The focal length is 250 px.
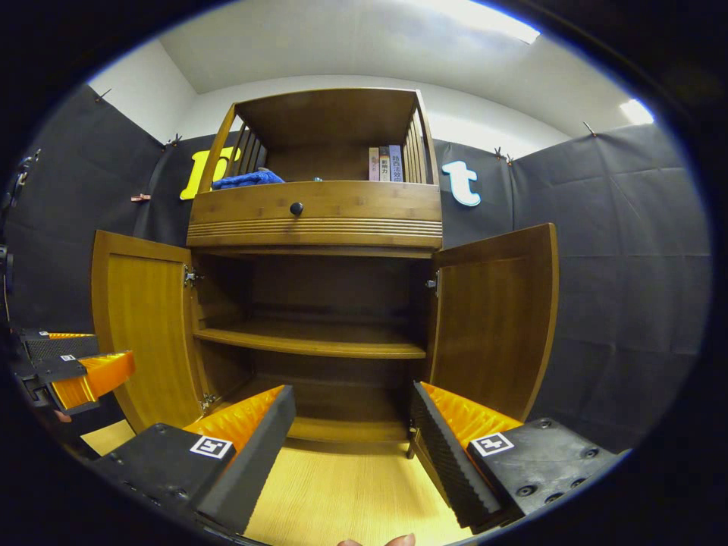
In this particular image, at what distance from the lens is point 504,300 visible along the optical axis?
0.832 feet

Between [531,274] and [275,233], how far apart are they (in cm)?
42.7

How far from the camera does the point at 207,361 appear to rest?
1.672 feet

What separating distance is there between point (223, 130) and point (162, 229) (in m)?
0.612

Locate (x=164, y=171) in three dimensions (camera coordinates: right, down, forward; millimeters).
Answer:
(-953, -571, 773)

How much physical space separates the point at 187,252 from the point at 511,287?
2.009 ft

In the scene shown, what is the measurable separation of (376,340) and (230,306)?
45.3cm

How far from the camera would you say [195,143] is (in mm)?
814

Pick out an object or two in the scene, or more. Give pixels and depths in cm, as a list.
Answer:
- blue cloth (245, 180): 48.8 cm
- shoe cabinet (315, 220): 44.9 cm

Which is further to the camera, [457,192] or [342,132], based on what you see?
[457,192]

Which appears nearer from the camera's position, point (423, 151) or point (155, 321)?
point (155, 321)

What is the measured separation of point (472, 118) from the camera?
1160 mm

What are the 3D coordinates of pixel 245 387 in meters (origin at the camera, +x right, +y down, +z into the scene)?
(-0.421, 0.465, 0.704)

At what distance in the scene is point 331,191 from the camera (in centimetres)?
45.7

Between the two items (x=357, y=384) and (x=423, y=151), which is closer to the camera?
(x=423, y=151)

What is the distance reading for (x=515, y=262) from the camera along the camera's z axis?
0.235 m

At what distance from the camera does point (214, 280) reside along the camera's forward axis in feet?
1.887

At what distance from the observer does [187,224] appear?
31.71 inches
